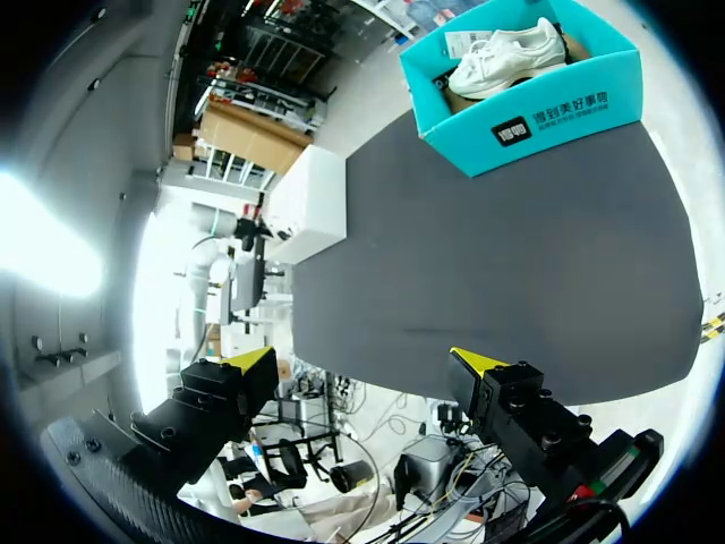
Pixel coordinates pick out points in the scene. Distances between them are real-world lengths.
distance from the spot at pixel (x=307, y=144) to the spot at pixel (x=316, y=243) = 3.19 m.
the spot at pixel (x=316, y=243) or the spot at pixel (x=279, y=439) farther away = The spot at pixel (x=279, y=439).
farther item, the spot at pixel (x=307, y=144) vs the spot at pixel (x=276, y=435) = The spot at pixel (x=307, y=144).
real distance the spot at pixel (x=167, y=176) to the spot at pixel (x=443, y=223) = 5.65 m.
distance from camera to the spot at pixel (x=409, y=408) = 1.31 m.
